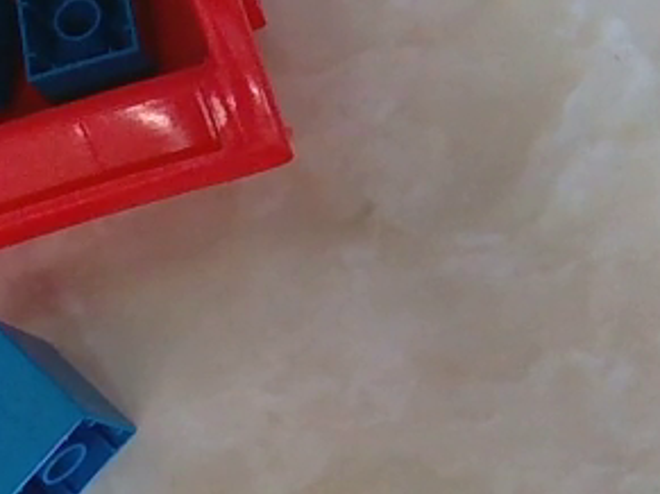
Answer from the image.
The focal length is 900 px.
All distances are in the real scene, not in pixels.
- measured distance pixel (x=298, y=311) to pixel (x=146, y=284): 0.044 m.
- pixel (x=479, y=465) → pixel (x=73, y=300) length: 0.121 m.
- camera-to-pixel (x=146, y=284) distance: 0.250 m.
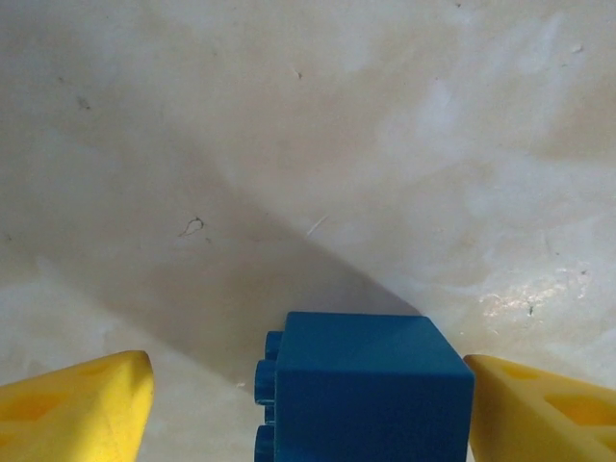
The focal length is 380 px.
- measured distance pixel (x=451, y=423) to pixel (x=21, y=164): 0.122 m.
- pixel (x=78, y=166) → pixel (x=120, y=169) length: 0.012 m.
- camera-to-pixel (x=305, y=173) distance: 0.098 m.
